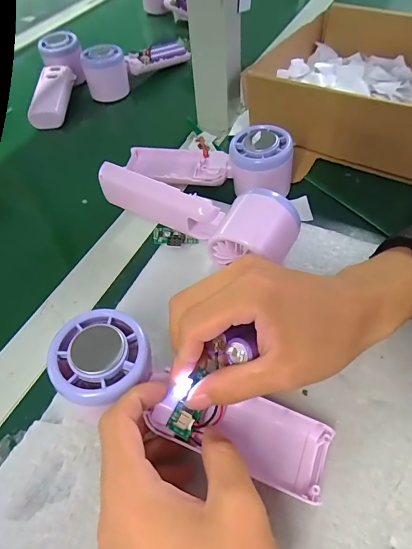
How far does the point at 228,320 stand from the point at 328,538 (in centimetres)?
12.6

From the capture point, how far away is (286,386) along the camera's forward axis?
201 millimetres

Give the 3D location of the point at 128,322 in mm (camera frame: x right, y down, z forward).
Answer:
(-46, 29, 232)

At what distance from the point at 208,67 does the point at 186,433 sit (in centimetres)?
36.1

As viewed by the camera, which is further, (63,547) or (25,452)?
(25,452)

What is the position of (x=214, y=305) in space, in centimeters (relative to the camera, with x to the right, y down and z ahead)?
(0.4, 1.6, 20.1)

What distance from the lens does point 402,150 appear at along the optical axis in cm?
35.4

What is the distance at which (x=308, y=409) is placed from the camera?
0.246 m

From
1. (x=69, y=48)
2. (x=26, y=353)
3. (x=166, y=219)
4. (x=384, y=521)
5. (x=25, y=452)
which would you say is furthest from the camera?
(x=69, y=48)

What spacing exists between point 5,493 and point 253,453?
14.6cm

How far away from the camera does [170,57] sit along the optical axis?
0.554 m

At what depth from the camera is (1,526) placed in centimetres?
21.4

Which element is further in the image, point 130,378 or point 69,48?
point 69,48

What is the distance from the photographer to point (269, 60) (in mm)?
457

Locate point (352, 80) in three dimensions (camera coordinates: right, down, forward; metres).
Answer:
(0.173, -0.230, 0.459)

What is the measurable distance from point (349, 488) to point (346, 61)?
0.473 metres

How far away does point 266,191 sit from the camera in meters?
0.288

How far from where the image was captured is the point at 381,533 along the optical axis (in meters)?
0.203

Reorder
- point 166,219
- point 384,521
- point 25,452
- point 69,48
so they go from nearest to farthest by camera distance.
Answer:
1. point 384,521
2. point 25,452
3. point 166,219
4. point 69,48

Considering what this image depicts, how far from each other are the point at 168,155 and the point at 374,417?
0.984 feet

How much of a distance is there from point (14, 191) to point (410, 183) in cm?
69.7

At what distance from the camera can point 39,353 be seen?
0.289 metres

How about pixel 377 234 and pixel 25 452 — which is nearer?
pixel 25 452
